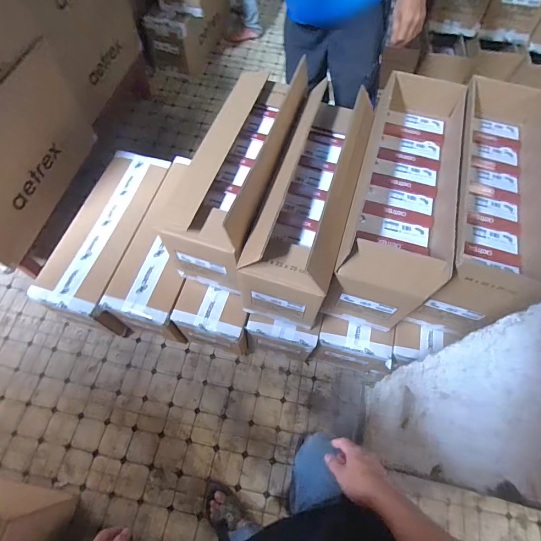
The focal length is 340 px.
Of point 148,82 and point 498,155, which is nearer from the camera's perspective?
point 498,155

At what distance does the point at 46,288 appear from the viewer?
3.711 feet

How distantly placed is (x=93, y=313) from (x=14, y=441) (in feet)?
1.940

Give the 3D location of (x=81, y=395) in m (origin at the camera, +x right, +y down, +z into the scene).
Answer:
(-0.711, 0.467, 1.271)

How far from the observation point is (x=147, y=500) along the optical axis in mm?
1132

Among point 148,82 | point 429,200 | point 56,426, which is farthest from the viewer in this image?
point 148,82

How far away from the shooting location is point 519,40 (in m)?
1.649

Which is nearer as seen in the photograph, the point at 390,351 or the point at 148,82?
the point at 390,351

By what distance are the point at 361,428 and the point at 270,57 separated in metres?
2.153

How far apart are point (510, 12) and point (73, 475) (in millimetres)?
2642

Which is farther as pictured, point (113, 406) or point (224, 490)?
point (113, 406)

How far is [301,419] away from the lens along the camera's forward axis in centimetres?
123.5

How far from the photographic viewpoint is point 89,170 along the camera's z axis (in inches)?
62.30

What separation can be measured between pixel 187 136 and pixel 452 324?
1700 millimetres

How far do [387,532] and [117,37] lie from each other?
2033 mm

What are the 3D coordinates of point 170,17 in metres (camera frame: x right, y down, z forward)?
(-0.506, -1.275, 1.710)

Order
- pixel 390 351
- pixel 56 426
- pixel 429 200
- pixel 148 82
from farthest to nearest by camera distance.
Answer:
pixel 148 82
pixel 56 426
pixel 390 351
pixel 429 200

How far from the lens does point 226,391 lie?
1283 millimetres

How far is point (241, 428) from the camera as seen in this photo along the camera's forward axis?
4.011 feet

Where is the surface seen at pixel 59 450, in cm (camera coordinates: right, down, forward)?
(-74.3, 63.3, 119.4)

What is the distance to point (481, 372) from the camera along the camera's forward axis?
58.6cm

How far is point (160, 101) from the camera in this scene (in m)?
1.943

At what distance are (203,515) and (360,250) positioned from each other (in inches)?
39.40
